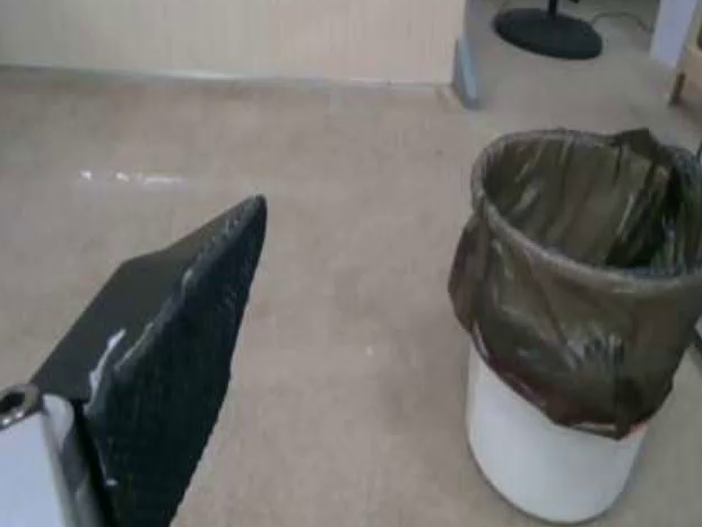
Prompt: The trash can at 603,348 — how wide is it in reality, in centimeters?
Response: Something like 22.7 cm.

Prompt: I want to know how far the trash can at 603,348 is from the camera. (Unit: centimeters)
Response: About 45.8 cm.

